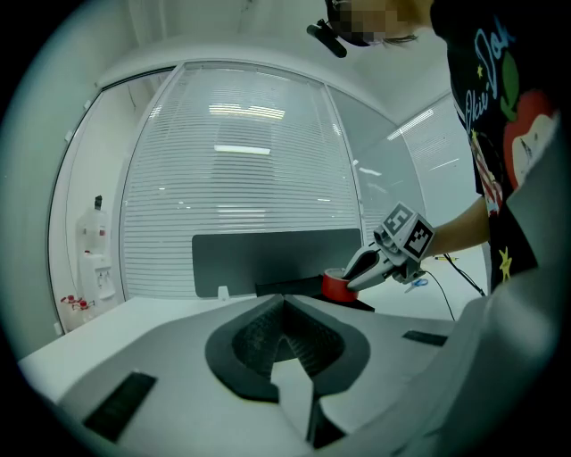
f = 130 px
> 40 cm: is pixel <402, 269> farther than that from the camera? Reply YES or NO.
NO
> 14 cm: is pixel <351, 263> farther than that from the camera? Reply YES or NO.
YES
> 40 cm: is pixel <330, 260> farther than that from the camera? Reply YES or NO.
YES
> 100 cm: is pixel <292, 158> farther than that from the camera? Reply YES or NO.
NO
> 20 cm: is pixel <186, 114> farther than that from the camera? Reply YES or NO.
YES
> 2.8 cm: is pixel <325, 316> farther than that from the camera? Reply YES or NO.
YES
